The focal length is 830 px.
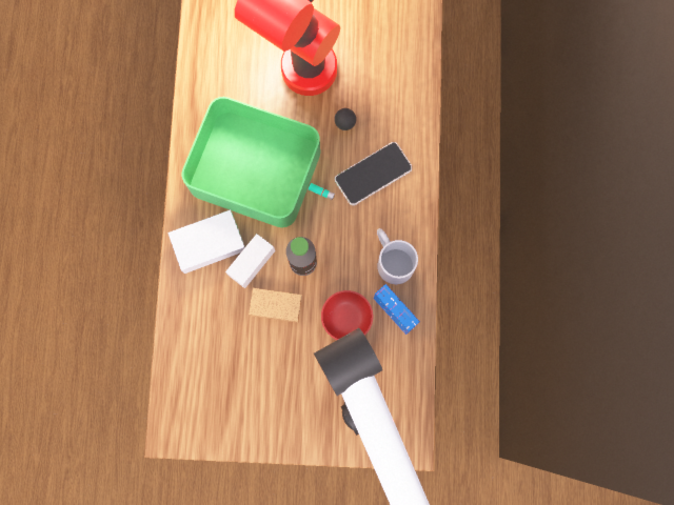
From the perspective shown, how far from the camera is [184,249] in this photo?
5.024ft

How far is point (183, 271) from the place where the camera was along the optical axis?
154.2 cm

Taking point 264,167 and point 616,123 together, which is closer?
point 616,123

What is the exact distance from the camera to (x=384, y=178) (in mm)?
1586

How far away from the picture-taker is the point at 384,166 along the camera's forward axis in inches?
62.60

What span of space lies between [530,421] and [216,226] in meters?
0.937

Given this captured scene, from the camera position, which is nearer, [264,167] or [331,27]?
[331,27]

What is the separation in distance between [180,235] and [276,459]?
1.465 feet

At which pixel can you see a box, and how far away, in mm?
(275, 305), 1523 mm

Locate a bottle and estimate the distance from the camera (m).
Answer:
[301, 256], 1.424 m

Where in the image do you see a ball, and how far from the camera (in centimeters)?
[344,119], 157.3 centimeters

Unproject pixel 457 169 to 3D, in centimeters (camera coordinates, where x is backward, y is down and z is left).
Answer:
(-251.3, -25.0, -36.4)

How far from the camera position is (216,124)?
1.612 meters

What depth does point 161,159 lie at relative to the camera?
252.1cm

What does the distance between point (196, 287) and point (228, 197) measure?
0.602ft

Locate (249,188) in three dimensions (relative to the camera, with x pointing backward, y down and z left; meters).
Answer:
(-1.588, -0.122, 0.169)

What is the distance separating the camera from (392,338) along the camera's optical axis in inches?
60.50

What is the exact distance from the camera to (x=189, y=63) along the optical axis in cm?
163.9

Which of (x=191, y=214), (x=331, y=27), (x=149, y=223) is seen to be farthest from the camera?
(x=149, y=223)

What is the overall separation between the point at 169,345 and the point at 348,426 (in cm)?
36.3
